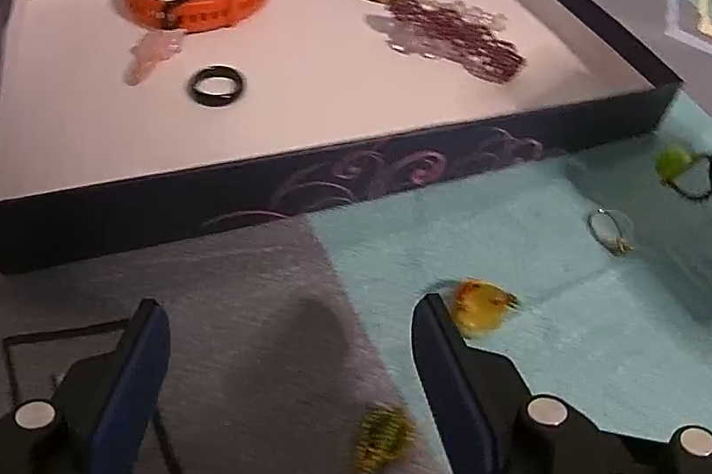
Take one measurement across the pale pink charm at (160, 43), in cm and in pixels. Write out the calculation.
Actual size ≈ 2.7 cm
Endpoints: (130, 68), (178, 30)
Apparent size = sqrt((178 - 130)^2 + (68 - 30)^2) = 61 px
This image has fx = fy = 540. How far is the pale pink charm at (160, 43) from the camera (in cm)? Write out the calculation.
Distance from the camera = focal length * actual size / apparent size = 540 * 2.7 / 61 = 23.9 cm
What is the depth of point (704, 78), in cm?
27.5
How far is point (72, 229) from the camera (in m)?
0.145
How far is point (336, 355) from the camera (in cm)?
14.4
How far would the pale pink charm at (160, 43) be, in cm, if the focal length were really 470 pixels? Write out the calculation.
Distance from the camera = focal length * actual size / apparent size = 470 * 2.7 / 61 = 20.8 cm
